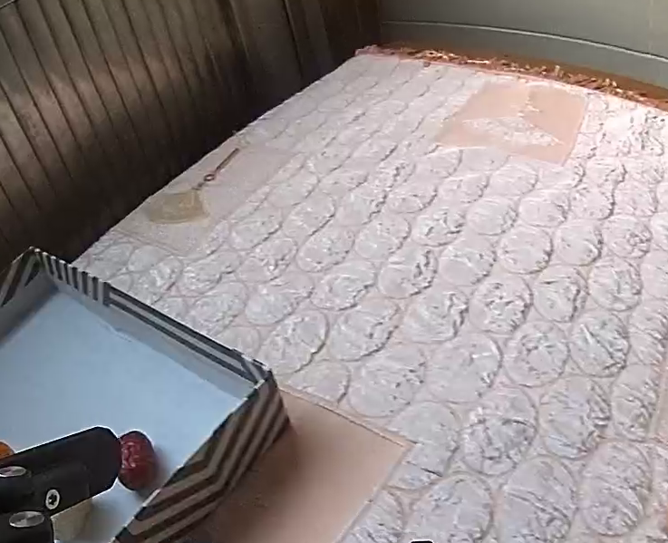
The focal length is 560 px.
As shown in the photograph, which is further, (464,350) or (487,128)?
(487,128)

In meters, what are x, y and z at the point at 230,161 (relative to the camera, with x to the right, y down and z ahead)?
(-0.082, -0.092, 0.448)

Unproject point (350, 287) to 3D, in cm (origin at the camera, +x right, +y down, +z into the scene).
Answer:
(0.9, 0.9, 30.1)

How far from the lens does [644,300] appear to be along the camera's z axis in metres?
0.27

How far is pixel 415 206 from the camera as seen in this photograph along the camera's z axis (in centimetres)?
35.2

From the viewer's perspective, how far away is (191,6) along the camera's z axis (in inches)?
22.20

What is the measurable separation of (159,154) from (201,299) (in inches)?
12.71

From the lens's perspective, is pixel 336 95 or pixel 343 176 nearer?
pixel 343 176

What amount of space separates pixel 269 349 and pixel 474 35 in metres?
0.61

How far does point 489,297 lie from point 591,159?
0.18 metres

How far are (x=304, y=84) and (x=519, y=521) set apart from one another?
2.199ft

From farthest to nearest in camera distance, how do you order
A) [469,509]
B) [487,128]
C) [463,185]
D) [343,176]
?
1. [487,128]
2. [343,176]
3. [463,185]
4. [469,509]

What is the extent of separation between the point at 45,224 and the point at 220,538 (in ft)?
1.28

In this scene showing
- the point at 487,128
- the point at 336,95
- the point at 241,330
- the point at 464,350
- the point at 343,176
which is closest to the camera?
the point at 464,350

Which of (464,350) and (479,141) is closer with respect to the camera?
(464,350)

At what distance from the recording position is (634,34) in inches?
23.08

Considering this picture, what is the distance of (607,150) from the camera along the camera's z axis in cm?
38.6

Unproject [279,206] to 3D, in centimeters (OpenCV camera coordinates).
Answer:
(-3.6, -4.5, 37.8)

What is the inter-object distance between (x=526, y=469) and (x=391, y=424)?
6.0cm

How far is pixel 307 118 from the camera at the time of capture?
0.49 metres

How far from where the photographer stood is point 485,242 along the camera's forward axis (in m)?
0.32

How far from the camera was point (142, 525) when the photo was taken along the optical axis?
17.5 centimetres

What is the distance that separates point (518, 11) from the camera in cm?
65.8
